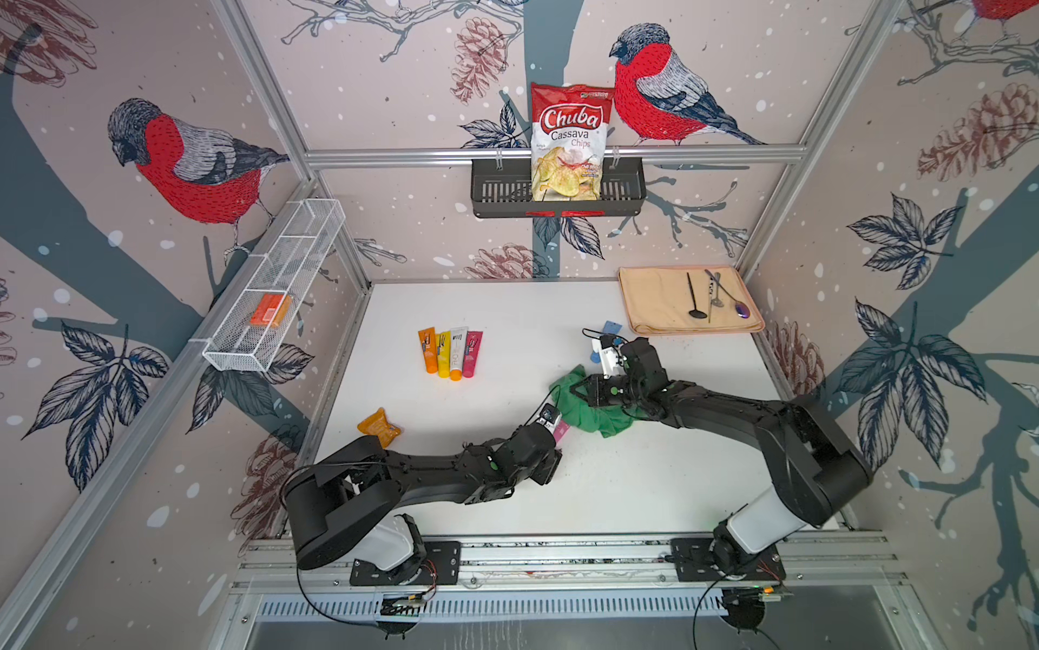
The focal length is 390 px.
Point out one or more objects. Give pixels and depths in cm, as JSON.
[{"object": "black ladle", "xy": [695, 313], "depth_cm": 115.1}, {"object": "white wire shelf basket", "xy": [304, 231], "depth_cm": 91.2}, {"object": "orange toothpaste tube", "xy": [428, 337], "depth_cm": 108.7}, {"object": "beige cloth mat", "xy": [661, 299], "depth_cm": 117.8}, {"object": "purple spoon", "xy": [743, 311], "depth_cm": 113.9}]
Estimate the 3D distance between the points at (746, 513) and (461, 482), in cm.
43.7
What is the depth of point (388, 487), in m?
0.449
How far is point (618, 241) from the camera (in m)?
1.196
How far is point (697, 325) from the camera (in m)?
1.116
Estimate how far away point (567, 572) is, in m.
0.740
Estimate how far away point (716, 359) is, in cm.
106.8
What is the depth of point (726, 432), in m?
0.571
